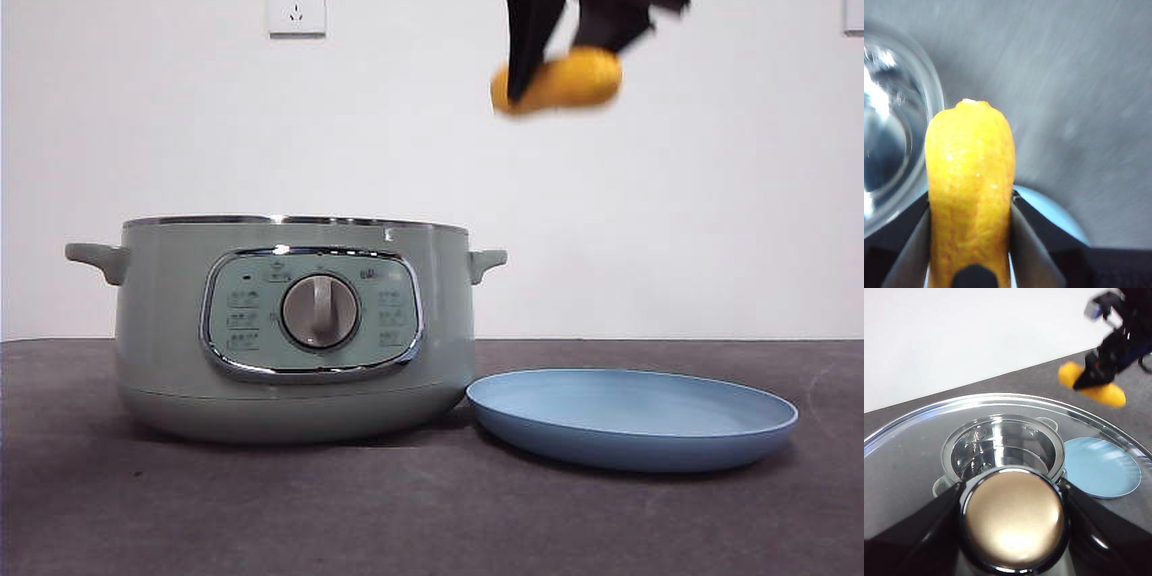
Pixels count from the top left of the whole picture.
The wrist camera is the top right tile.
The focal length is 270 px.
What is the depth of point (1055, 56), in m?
0.408
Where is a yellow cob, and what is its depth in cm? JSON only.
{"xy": [969, 192], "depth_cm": 9.6}
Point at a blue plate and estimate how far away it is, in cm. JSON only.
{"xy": [1056, 216], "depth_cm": 32.0}
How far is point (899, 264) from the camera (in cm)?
7.9
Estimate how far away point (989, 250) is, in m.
0.098
